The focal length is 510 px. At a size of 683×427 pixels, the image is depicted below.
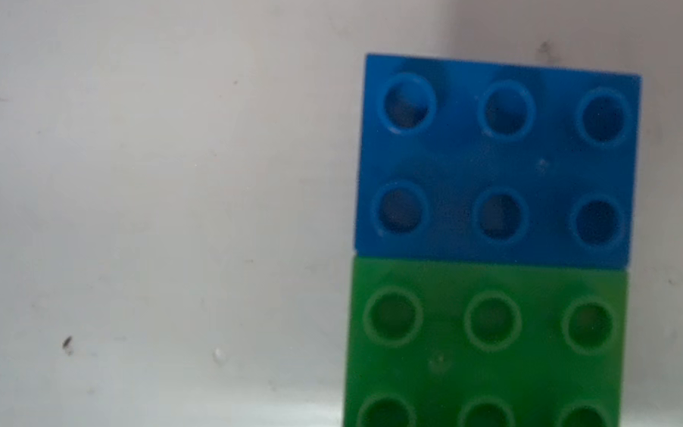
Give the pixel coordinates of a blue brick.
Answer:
[497,162]

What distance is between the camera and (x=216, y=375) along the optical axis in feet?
0.480

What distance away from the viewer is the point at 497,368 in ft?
0.258

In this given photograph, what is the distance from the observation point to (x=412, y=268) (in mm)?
79

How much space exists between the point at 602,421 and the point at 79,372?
128 mm

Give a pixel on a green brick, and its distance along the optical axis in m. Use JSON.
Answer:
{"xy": [488, 363], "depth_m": 0.079}

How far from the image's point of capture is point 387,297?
8.1 centimetres

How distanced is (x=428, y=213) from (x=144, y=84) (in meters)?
0.095

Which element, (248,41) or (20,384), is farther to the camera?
(20,384)

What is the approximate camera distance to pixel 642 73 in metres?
0.110

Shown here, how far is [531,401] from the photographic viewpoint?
0.256 ft

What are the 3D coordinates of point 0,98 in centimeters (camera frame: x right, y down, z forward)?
(-8.2, -2.9, 15.3)

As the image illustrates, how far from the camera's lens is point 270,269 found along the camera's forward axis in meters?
0.140

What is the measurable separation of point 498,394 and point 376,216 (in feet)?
0.103

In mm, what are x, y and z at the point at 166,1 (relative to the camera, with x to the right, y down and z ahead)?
(-43, -51, 139)

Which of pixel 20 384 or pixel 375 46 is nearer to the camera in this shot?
pixel 375 46

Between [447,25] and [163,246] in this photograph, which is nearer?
[447,25]

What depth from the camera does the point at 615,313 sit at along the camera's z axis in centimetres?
7.4

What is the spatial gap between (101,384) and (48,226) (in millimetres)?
39
